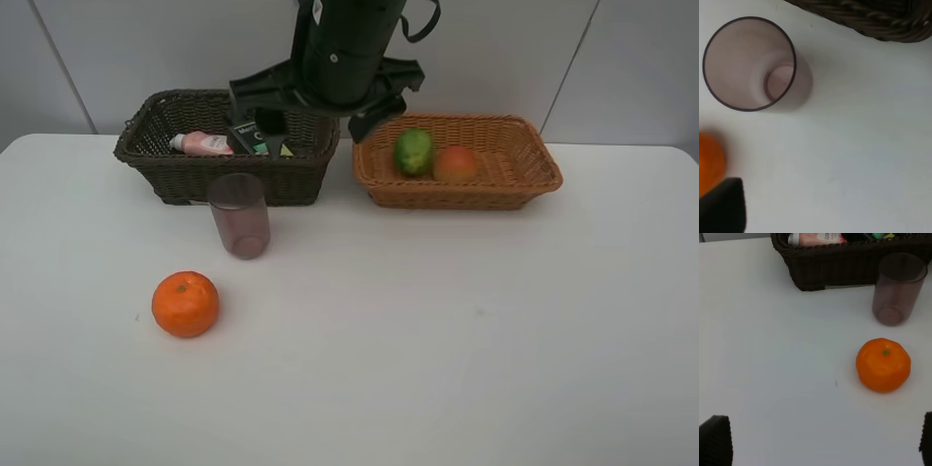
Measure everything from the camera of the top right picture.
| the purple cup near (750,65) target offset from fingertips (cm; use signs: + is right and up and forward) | (-8, 1, 18) |
